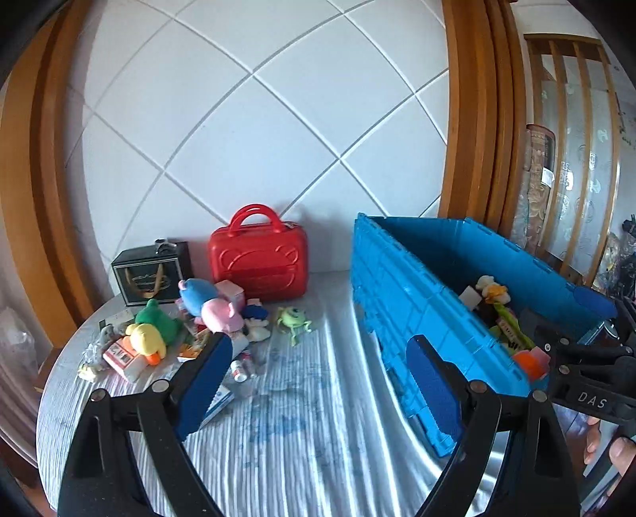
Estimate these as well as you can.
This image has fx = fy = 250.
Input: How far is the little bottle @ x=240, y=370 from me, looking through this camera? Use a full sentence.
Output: The little bottle @ x=240, y=370 lies at roughly 502 mm from the camera.
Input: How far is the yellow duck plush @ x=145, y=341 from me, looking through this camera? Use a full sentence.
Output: The yellow duck plush @ x=145, y=341 lies at roughly 451 mm from the camera.
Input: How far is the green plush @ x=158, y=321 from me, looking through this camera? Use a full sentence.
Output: The green plush @ x=158, y=321 lies at roughly 520 mm from the camera.
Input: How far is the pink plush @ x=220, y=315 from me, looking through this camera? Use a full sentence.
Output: The pink plush @ x=220, y=315 lies at roughly 523 mm from the camera.
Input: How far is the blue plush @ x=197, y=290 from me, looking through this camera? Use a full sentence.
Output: The blue plush @ x=197, y=290 lies at roughly 546 mm from the camera.
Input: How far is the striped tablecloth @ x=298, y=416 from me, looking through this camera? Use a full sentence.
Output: The striped tablecloth @ x=298, y=416 lies at roughly 427 mm from the camera.
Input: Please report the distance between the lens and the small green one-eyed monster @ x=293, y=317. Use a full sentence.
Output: The z-distance from the camera to the small green one-eyed monster @ x=293, y=317 is 641 mm.
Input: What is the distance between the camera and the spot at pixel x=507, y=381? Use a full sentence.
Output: The estimated depth of the spot at pixel x=507, y=381 from the camera is 171 mm.
